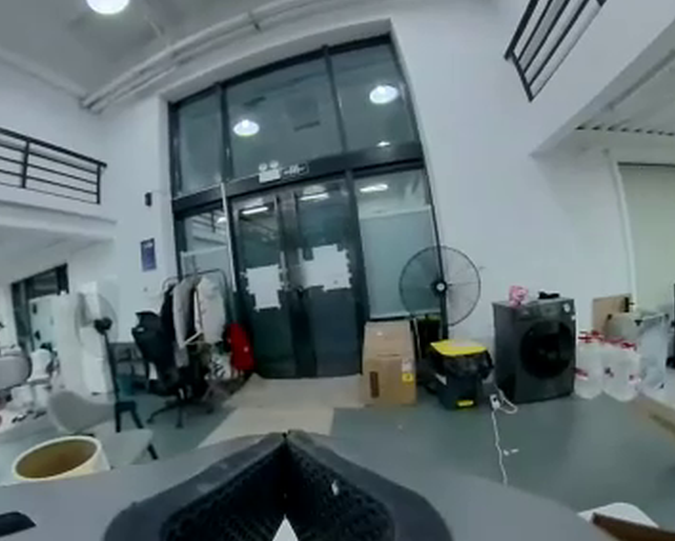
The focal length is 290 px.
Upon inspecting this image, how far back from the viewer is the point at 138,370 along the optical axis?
11.203 ft

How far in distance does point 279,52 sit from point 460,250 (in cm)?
355.3

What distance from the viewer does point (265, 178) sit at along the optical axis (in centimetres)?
358.8

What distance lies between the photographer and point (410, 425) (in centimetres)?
212.8

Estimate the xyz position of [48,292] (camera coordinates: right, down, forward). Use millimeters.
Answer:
(-5409, 313, 3809)

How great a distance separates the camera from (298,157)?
367.6 cm

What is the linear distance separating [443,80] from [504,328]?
282.4 centimetres

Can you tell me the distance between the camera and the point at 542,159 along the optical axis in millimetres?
2931

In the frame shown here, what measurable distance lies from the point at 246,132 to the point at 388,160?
202.5 cm

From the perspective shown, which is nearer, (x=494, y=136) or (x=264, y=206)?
(x=494, y=136)

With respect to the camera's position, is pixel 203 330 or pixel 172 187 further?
pixel 172 187

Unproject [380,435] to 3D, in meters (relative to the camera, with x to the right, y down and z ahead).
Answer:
(0.362, 1.254, 2.026)

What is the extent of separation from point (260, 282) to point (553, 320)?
3207 millimetres

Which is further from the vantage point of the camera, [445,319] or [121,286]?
[121,286]

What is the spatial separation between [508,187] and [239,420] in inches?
144.49

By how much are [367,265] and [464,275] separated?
1102 millimetres

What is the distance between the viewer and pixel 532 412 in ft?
6.682

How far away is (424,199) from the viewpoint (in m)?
3.423

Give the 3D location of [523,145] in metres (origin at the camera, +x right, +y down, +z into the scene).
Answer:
(2.128, -1.418, 2.965)

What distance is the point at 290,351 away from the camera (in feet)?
11.660

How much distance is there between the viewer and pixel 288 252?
360.6 centimetres
